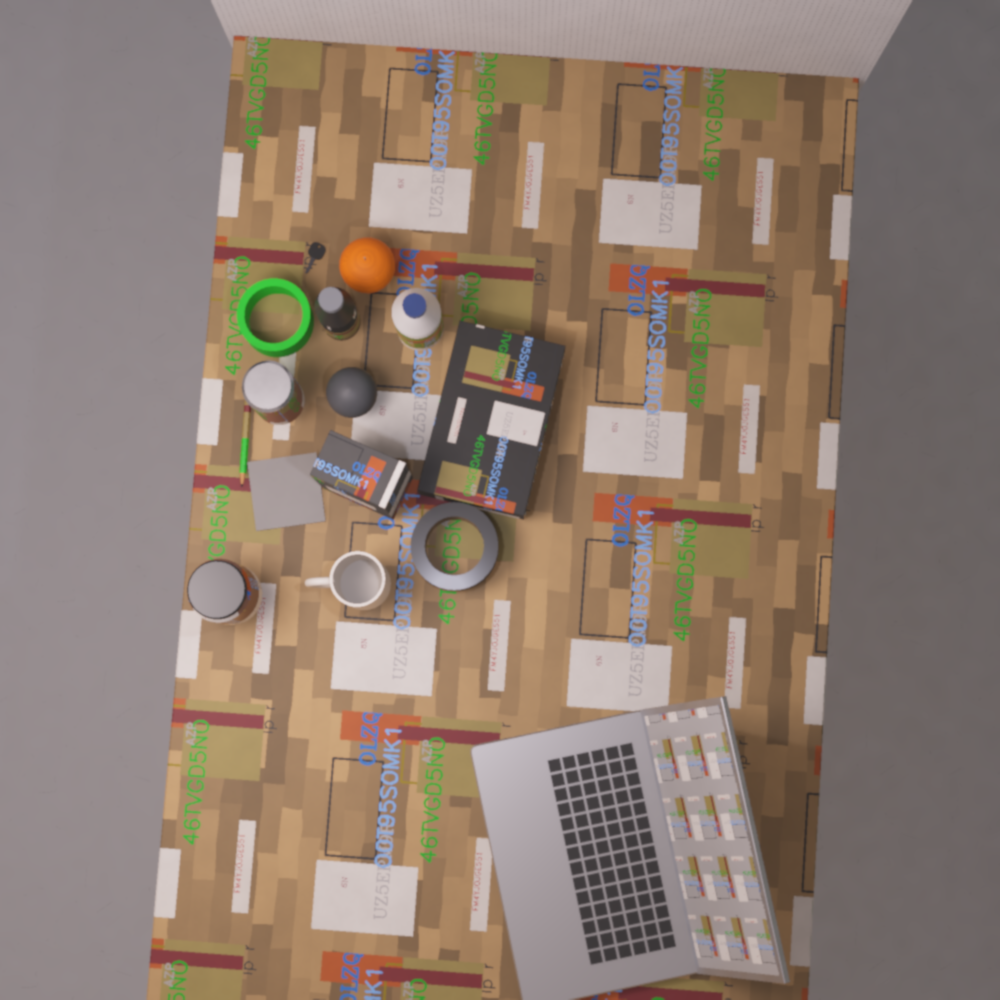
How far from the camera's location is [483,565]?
2.35 meters

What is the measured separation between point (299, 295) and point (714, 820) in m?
0.85

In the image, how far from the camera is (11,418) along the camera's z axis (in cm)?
331.6

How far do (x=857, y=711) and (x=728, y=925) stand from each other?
3.548 ft

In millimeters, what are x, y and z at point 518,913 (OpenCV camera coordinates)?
(24, 527, 2338)

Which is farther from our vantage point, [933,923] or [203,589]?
[933,923]

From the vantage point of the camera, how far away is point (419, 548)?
235.0cm

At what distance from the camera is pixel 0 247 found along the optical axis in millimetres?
3348

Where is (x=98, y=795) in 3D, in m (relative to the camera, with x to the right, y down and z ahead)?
(-0.711, 0.523, 3.247)

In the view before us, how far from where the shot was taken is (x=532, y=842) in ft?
7.70

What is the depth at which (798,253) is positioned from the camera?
243.3cm

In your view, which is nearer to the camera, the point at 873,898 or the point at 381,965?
the point at 381,965

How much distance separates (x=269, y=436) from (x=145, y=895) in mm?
1172

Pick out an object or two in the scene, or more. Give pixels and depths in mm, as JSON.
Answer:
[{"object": "mug", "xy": [356, 581], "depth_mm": 2391}, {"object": "box", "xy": [361, 474], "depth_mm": 2245}]

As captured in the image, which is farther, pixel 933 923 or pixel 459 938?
pixel 933 923

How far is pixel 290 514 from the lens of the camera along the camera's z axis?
2398 millimetres

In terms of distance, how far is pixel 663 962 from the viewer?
91.75 inches

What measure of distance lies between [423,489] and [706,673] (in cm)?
43.8
